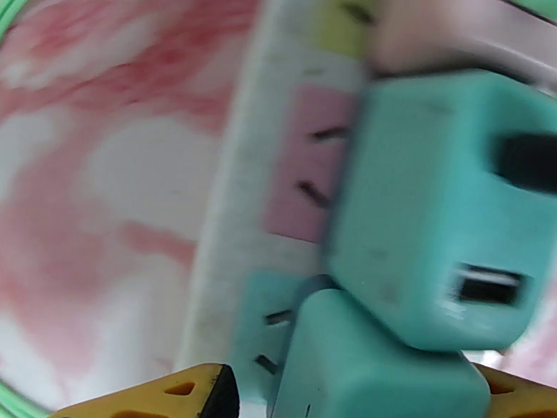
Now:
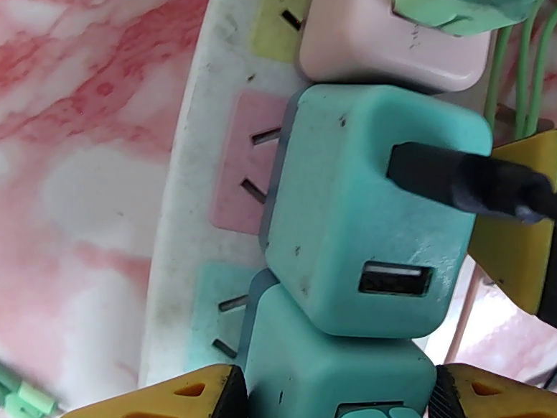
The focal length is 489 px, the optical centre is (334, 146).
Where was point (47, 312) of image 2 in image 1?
[81, 298]
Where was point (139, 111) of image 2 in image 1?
[208, 83]
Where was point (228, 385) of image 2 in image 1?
on the gripper
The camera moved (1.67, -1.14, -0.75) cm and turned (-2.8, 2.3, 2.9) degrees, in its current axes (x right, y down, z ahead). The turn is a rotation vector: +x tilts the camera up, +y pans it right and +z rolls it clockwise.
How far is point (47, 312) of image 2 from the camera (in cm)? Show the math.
In image 1: (81, 298)
Lens distortion: too large to triangulate
Depth ≈ 12.8 cm
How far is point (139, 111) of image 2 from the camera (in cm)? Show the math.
In image 1: (208, 83)
Lens distortion: too large to triangulate
Depth ≈ 13.5 cm
